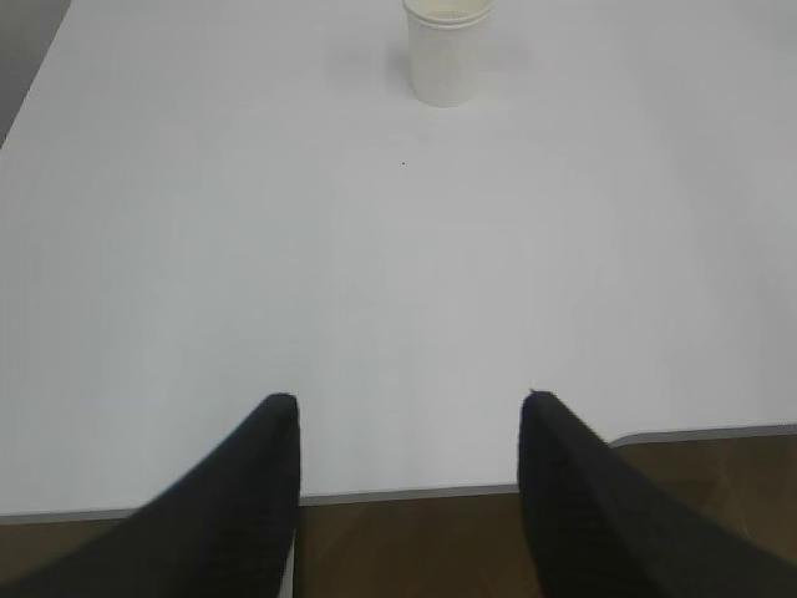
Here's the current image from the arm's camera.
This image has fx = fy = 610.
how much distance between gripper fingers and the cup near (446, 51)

43 cm.

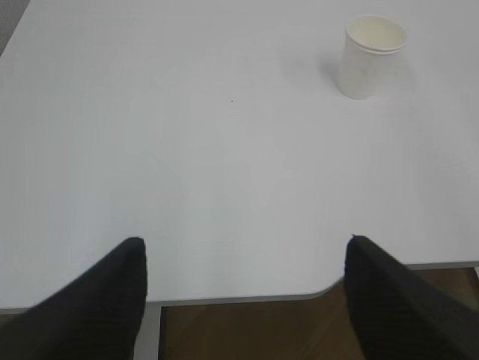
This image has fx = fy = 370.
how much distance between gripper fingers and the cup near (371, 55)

40 cm.

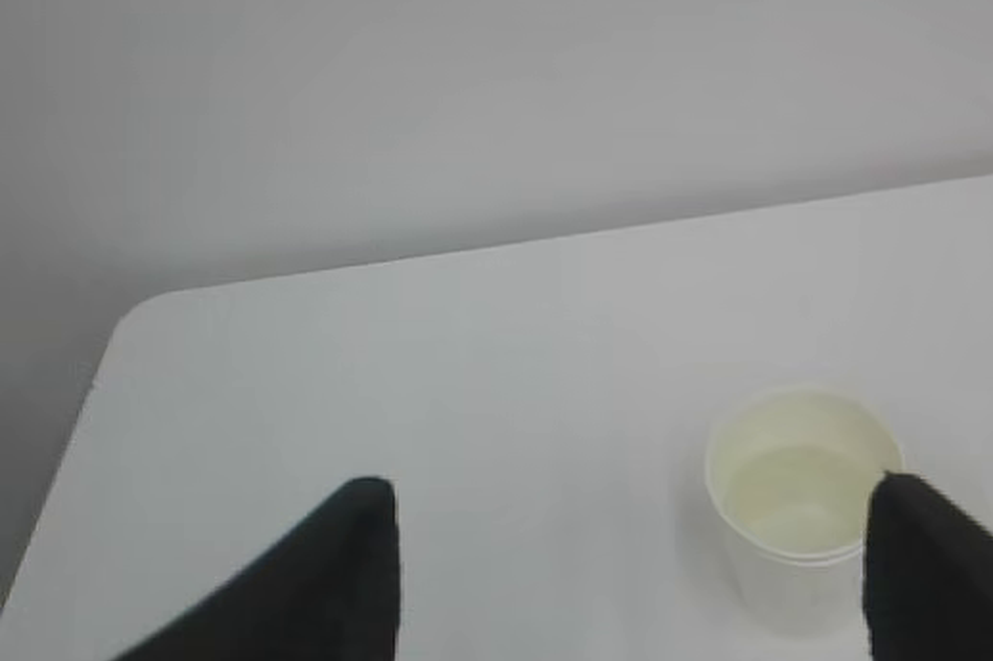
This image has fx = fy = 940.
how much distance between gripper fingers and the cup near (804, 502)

31 cm.

